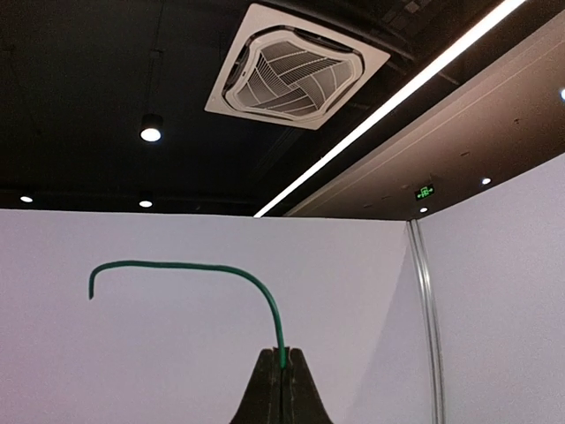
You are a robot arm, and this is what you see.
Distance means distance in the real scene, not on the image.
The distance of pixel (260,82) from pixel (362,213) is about two hundred fifty-four centimetres.
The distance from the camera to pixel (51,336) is thirty-nine centimetres.
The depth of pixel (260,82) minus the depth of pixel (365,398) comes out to one hundred sixteen centimetres.
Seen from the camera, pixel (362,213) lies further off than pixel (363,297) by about three hundred fourteen centimetres.
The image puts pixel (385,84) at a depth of two hundred twenty-seven centimetres.
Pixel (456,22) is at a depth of one hundred eighty-four centimetres.
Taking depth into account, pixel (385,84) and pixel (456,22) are eighty-five centimetres apart.
